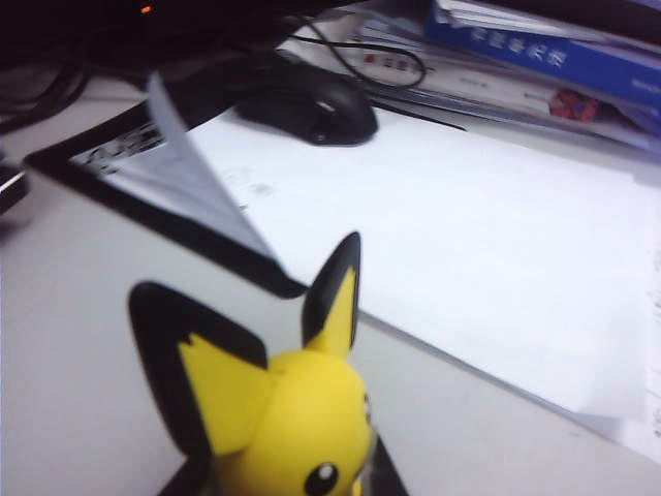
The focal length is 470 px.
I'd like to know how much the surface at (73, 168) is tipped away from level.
~2 deg.
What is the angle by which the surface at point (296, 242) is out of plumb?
~88 deg.
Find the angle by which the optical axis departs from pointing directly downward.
~52 deg.
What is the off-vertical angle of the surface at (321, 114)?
~11 deg.
